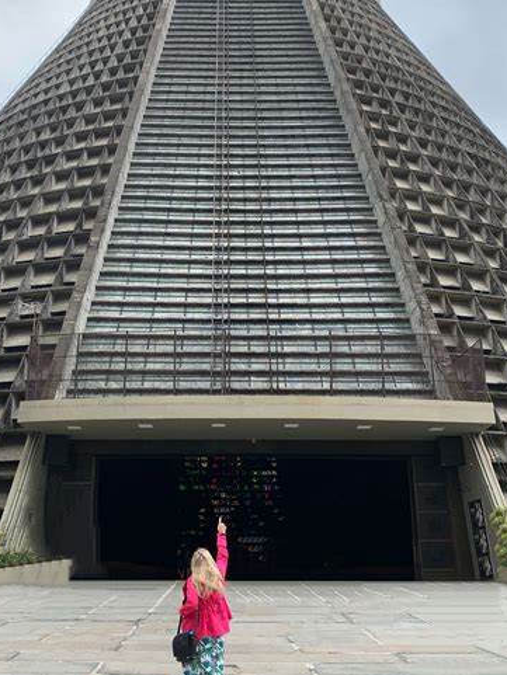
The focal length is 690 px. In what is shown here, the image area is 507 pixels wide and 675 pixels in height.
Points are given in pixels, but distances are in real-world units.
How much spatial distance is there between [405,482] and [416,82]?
29.2 meters

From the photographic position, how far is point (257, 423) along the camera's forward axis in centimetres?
2135

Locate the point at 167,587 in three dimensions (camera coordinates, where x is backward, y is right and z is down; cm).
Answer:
(-1915, -240, 700)

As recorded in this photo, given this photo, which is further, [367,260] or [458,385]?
[367,260]

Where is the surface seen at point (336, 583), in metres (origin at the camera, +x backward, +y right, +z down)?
(-21.61, 2.59, 7.69)

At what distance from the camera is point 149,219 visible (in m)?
31.2

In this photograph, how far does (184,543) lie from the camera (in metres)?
34.2

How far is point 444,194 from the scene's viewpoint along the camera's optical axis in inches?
1356

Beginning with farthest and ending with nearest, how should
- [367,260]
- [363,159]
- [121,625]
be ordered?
[363,159], [367,260], [121,625]

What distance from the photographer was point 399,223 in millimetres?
30126

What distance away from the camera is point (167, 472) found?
29.9 metres

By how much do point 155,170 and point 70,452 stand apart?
651 inches

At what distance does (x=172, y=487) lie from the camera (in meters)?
31.7

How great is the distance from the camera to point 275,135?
37904mm

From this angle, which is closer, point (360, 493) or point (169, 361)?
point (169, 361)

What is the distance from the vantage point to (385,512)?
99.7 ft

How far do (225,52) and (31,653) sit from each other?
4427 cm

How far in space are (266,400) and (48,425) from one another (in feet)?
22.7

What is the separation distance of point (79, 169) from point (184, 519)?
18528 millimetres

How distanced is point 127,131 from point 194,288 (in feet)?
42.1

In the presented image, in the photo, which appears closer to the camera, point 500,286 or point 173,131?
point 500,286

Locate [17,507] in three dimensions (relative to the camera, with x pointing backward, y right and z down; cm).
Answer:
(-2103, -731, 526)

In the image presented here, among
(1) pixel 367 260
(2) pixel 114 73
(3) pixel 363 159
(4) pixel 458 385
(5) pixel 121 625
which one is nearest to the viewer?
(5) pixel 121 625
